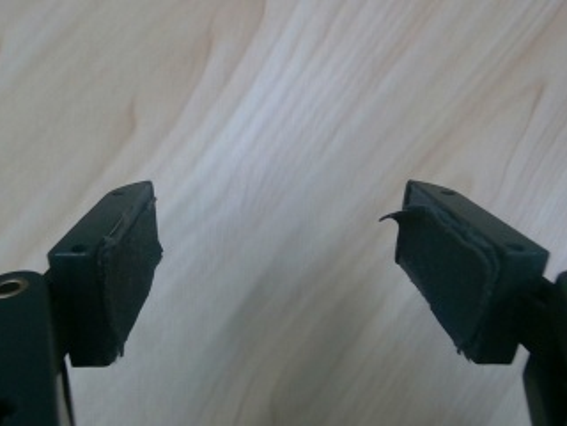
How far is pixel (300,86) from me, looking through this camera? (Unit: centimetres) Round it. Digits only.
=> 17
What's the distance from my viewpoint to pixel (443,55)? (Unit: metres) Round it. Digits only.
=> 0.17
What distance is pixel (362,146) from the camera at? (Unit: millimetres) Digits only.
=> 162
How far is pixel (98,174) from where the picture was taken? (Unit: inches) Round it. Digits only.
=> 6
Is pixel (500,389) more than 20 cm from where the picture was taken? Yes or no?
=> No
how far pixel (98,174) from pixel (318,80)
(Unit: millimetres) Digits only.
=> 105
